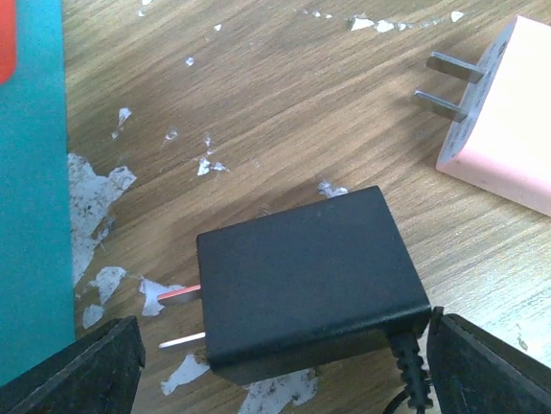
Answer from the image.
Give me the range from the camera to the teal strip at (25, 184). I need it in inches.
4 in
Which has the lower depth value, the pink adapter at (519, 116) or the point at (322, 132)?
1: the point at (322, 132) 2: the pink adapter at (519, 116)
2
Which is nearer to us in this shot, the point at (465, 78) or the point at (284, 359)?
1: the point at (284, 359) 2: the point at (465, 78)
1
Please identify which of the point at (303, 144) and the black plug at (308, 280) is nearest the camera.
1: the black plug at (308, 280) 2: the point at (303, 144)
1
please estimate depth for the point at (57, 139)
1: 9 in 2: 3 in 3: 1 in 4: 5 in
4
Which one is less deep in the scene, the point at (309, 257) or the point at (166, 173)?
1: the point at (166, 173) 2: the point at (309, 257)
2
dist the teal strip at (25, 184) to the pink adapter at (519, 116)?
1: 5 in 2: 3 in 3: 10 in
1
